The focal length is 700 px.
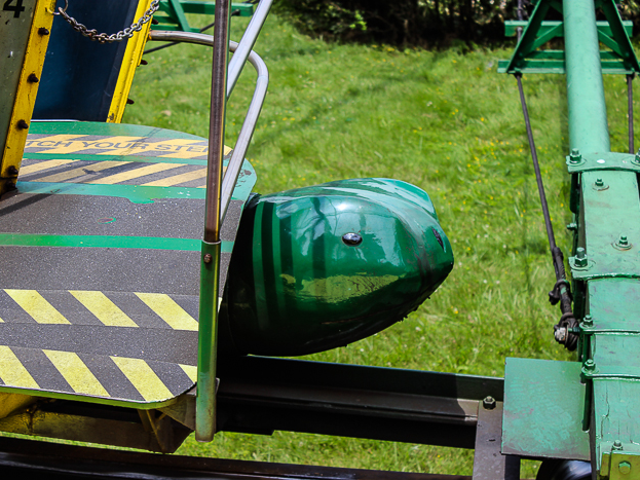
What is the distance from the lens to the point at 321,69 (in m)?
7.27

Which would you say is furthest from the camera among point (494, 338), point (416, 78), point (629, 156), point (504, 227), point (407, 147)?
point (416, 78)

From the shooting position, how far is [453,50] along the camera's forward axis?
755cm

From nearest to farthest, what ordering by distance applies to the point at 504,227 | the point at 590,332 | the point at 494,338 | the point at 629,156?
the point at 590,332
the point at 629,156
the point at 494,338
the point at 504,227

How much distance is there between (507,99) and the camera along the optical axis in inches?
248

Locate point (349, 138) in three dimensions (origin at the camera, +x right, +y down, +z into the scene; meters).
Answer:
(0.25, -0.86, 5.94)

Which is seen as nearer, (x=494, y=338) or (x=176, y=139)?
(x=176, y=139)

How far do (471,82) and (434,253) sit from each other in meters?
4.87

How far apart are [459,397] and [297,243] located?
39.1 inches

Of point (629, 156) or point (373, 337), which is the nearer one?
point (629, 156)

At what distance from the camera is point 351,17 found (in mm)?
8162

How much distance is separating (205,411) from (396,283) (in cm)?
72

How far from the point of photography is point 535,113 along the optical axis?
6.10m

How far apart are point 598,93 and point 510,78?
3977mm

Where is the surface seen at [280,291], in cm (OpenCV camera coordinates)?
(-12, 16, 222)

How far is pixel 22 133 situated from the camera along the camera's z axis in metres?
2.33

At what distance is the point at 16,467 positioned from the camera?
258 cm

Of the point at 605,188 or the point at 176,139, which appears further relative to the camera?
the point at 176,139

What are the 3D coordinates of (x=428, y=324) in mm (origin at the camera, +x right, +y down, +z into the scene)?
(624, 482, 4023)

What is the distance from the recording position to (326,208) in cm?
226

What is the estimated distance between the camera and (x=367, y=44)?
319 inches

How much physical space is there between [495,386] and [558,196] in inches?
104

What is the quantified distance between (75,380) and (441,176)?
157 inches
